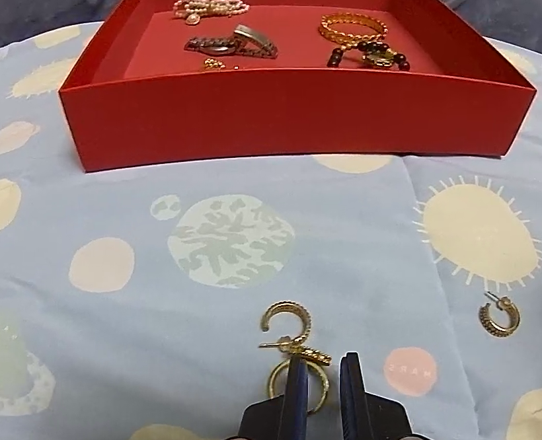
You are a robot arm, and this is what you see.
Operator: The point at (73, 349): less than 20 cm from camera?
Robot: yep
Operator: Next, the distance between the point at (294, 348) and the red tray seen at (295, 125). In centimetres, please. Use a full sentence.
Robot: The straight-line distance between the point at (294, 348) and the red tray seen at (295, 125) is 10.7 cm.
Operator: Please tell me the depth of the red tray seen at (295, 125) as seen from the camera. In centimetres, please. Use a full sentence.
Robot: From the lens, the red tray seen at (295, 125) is about 19.5 cm away.
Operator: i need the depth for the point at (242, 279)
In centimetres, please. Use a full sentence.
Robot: From where the picture was taken, the point at (242, 279) is about 15.8 cm away.
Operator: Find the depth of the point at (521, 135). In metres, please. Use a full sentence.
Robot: The z-distance from the camera to the point at (521, 135) is 0.241 m.
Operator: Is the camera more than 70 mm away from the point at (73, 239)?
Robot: yep
